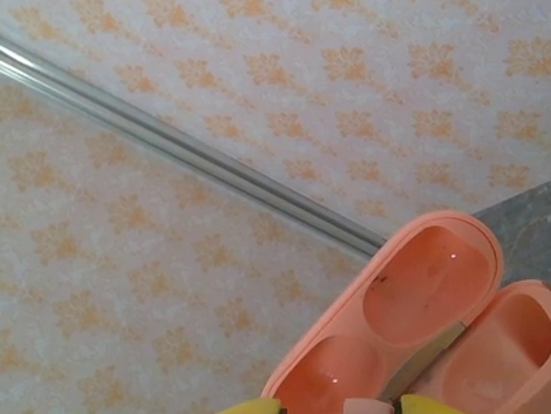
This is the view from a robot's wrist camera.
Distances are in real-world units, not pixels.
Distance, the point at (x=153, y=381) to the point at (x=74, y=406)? 3.6 in
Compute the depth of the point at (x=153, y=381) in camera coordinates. 27.0 in
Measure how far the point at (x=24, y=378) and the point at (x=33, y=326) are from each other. 2.3 in
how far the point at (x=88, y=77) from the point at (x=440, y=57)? 18.2 in
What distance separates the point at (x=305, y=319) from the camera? 31.6 in
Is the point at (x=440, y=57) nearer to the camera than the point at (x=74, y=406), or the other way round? The point at (x=440, y=57)
